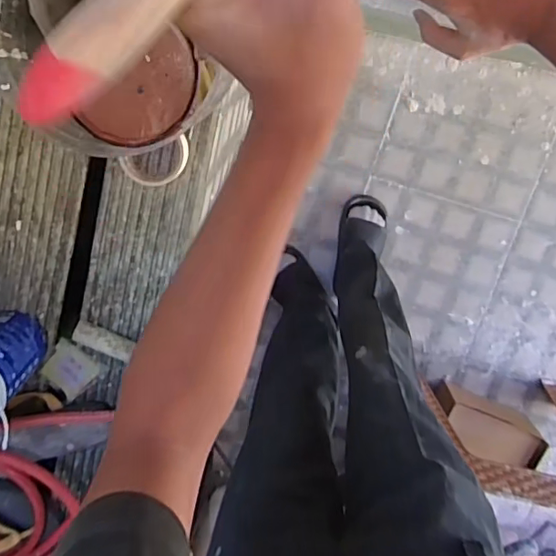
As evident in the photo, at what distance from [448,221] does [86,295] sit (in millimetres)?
864

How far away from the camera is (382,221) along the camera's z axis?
123.7 centimetres

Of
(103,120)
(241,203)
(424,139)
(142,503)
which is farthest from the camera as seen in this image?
(424,139)

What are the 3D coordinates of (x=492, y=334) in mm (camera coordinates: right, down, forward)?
(542, 117, 1369)

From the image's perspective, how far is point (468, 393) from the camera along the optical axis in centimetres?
135.4

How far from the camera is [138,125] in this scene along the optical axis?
510 mm

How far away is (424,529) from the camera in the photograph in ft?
1.949

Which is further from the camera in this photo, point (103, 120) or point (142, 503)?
point (103, 120)

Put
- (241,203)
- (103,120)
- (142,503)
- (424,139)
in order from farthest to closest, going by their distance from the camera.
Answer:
(424,139) > (103,120) > (142,503) > (241,203)

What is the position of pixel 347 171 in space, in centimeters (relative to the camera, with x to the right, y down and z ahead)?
(16.9, -26.9, 121.6)

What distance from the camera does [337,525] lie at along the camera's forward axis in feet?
2.373

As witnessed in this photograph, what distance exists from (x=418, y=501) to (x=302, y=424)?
292mm

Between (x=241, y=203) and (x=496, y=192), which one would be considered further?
(x=496, y=192)

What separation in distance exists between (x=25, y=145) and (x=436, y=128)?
2.915ft

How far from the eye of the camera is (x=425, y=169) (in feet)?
3.981

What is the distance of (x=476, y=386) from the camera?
1413 millimetres

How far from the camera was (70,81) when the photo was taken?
0.147 m

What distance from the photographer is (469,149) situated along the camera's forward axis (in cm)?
118.7

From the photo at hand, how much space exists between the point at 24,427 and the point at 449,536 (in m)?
0.589

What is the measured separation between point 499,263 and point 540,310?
161 millimetres

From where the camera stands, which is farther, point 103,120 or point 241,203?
point 103,120

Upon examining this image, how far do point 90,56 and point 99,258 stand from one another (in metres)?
0.661

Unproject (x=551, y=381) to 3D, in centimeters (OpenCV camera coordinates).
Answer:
(68.9, 23.0, 139.1)
